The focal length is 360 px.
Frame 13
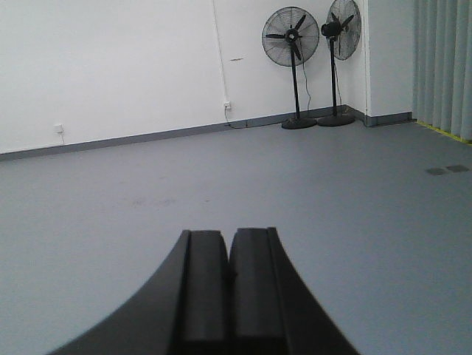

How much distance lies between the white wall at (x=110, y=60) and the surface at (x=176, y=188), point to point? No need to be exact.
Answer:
Straight line: 2.0 m.
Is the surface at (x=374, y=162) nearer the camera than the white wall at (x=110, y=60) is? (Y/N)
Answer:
Y
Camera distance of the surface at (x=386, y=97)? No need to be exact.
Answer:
The surface at (x=386, y=97) sits about 3.5 m away.
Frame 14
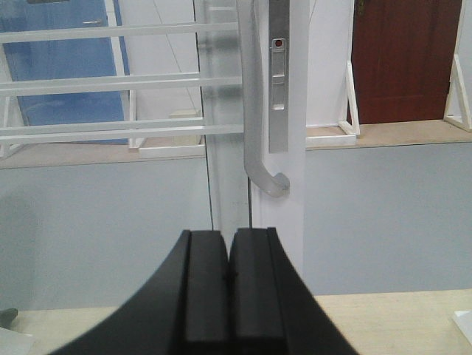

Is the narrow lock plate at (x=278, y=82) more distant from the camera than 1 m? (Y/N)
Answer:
N
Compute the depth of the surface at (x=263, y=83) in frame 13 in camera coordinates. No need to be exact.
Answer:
Close to 4.1 m.
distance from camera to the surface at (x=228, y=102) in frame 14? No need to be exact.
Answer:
Close to 0.5 m.
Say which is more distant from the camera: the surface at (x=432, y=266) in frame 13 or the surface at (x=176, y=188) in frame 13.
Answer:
The surface at (x=176, y=188) in frame 13, it's more distant.
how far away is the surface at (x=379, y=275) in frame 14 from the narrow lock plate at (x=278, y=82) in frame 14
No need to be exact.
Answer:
Looks like 1.2 m.
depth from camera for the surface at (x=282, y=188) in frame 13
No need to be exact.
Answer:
I'd estimate 2.5 m.
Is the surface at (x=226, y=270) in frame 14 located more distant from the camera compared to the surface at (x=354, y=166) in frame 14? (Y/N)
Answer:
N
